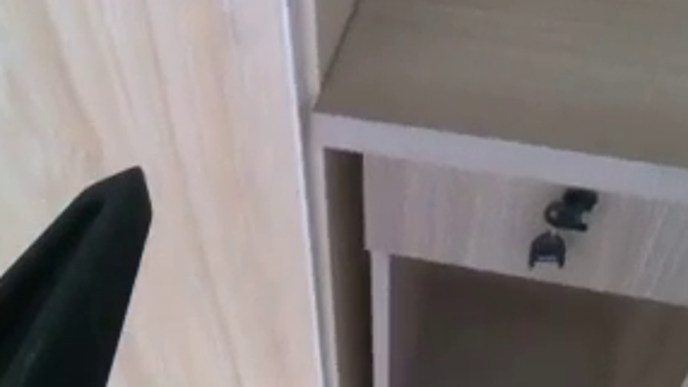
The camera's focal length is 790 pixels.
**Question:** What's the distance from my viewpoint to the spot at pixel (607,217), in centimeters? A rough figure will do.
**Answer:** 51 cm.

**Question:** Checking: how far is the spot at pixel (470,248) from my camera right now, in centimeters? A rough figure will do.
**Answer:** 57 cm.

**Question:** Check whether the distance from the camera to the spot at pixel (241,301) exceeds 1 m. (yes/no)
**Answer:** No.

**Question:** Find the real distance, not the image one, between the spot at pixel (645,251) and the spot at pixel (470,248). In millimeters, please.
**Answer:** 120 mm.

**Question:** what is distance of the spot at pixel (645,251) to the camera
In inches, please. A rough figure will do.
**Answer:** 21 in.

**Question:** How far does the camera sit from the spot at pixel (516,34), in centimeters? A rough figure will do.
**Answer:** 54 cm.

